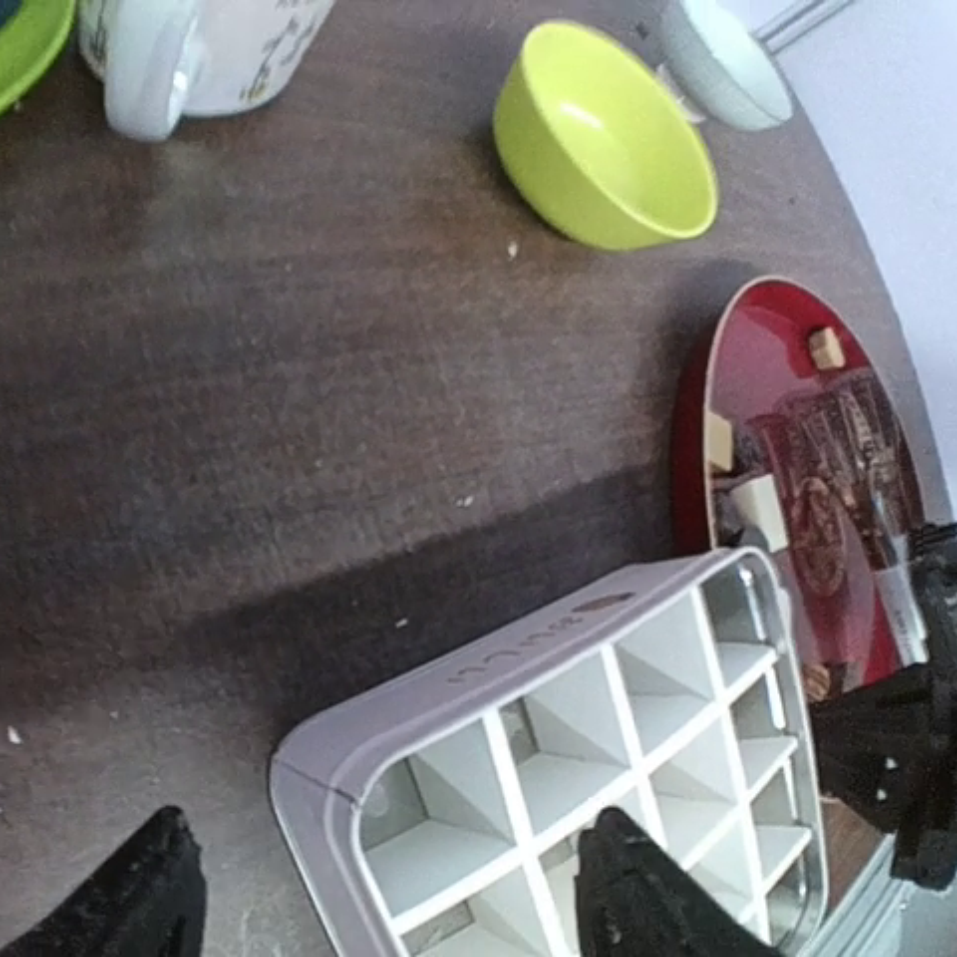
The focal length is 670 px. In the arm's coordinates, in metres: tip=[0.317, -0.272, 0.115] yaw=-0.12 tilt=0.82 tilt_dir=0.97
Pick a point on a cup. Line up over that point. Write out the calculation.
Cup: pixel (168, 58)
Spot straight below the gripper: (234, 770)
Error right in the image ≈ -0.052 m
Error up in the image ≈ 0.161 m
Image right, in the arm's axes = (cos(yaw), sin(yaw)) = (cos(-0.12), sin(-0.12)) = (0.993, -0.120)
Image up, in the arm's axes = (-sin(yaw), cos(yaw)) = (0.120, 0.993)
Move = error right * image right + error up * image up = -0.052 * (0.993, -0.120) + 0.161 * (0.120, 0.993) = (-0.032, 0.166) m
Goal = tip + move = (0.317, -0.272) + (-0.032, 0.166) = (0.285, -0.106) m
Length of the move = sqrt((-0.032)^2 + 0.166^2) = 0.169 m
Lined up before the move (within 0.02 m)? 0.169 >= 0.02, so no
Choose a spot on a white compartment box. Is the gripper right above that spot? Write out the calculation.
White compartment box: pixel (433, 802)
Spot straight below the gripper: (234, 770)
Error right in the image ≈ 0.055 m
Error up in the image ≈ -0.010 m
Image right, in the arm's axes = (cos(yaw), sin(yaw)) = (cos(-0.12), sin(-0.12)) = (0.993, -0.120)
Image up, in the arm's axes = (-sin(yaw), cos(yaw)) = (0.120, 0.993)
Move = error right * image right + error up * image up = 0.055 * (0.993, -0.120) + (-0.010) * (0.120, 0.993) = (0.053, -0.017) m
Goal = tip + move = (0.317, -0.272) + (0.053, -0.017) = (0.370, -0.289) m
Length of the move = sqrt(0.053^2 + (-0.017)^2) = 0.056 m
Lined up (within 0.02 m)? 0.056 >= 0.02, so no
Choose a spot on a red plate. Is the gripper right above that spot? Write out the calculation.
Red plate: pixel (806, 423)
Spot straight below the gripper: (234, 770)
Error right in the image ≈ 0.316 m
Error up in the image ≈ 0.165 m
Image right, in the arm's axes = (cos(yaw), sin(yaw)) = (cos(-0.12), sin(-0.12)) = (0.993, -0.120)
Image up, in the arm's axes = (-sin(yaw), cos(yaw)) = (0.120, 0.993)
Move = error right * image right + error up * image up = 0.316 * (0.993, -0.120) + 0.165 * (0.120, 0.993) = (0.334, 0.126) m
Goal = tip + move = (0.317, -0.272) + (0.334, 0.126) = (0.651, -0.146) m
Length of the move = sqrt(0.334^2 + 0.126^2) = 0.357 m
Lined up (within 0.02 m)? 0.357 >= 0.02, so no
